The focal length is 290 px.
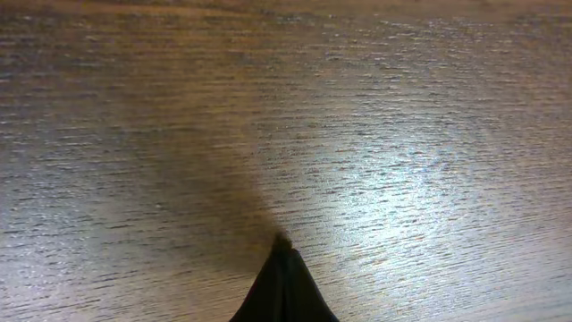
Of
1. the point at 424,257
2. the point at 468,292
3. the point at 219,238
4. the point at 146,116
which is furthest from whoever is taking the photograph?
the point at 468,292

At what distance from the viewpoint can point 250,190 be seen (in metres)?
0.082

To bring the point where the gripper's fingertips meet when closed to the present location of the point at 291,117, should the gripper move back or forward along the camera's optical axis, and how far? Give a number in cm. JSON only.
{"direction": "back", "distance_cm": 2.1}

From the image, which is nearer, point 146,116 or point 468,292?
point 146,116

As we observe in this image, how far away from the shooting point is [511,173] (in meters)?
0.104

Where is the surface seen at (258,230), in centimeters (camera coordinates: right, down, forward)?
(-0.9, 2.1, 8.9)

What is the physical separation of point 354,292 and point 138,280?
0.254 ft

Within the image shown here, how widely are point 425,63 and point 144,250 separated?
0.093 m

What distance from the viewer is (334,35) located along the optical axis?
68 mm

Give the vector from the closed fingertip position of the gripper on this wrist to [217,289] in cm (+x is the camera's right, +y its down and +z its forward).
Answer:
(-2.2, 0.9, 0.1)

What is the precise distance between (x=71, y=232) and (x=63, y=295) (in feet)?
0.078

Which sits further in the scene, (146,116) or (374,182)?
(374,182)

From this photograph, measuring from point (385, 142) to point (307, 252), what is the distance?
0.044 meters

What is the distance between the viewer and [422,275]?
11.9 cm

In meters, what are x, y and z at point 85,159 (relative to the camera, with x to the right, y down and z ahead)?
(-0.047, 0.000, 0.067)

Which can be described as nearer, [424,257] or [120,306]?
[120,306]

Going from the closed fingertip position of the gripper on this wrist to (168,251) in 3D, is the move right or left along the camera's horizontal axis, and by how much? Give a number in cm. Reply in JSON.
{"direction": "left", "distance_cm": 3.4}

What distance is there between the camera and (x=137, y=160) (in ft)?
0.232

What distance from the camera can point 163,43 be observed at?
0.198 feet

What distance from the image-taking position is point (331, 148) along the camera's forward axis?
8.1 centimetres

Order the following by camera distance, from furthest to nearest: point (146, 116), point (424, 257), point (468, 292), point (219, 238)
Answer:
point (468, 292) → point (424, 257) → point (219, 238) → point (146, 116)

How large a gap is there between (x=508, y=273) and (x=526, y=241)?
0.065 feet

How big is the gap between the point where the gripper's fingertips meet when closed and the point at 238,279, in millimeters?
16

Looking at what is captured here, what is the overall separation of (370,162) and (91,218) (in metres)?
0.078

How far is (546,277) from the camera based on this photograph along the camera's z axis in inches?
5.71

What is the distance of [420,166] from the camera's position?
0.092 metres

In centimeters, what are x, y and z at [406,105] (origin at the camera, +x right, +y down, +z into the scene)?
(3.3, -1.6, 8.1)
